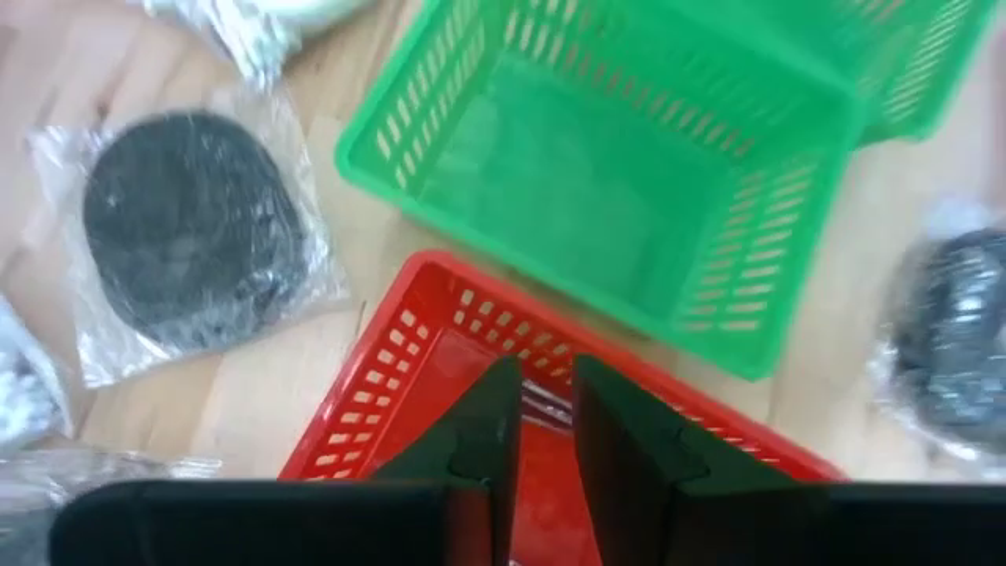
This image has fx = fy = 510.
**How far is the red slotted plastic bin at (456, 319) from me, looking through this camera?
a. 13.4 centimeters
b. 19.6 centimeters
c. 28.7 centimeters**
b

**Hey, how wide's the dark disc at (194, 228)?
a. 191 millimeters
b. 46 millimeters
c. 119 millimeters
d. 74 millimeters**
d

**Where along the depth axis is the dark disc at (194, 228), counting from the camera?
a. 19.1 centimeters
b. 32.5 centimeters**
a

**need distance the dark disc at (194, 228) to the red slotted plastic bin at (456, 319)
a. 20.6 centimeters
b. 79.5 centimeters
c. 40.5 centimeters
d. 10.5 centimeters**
d

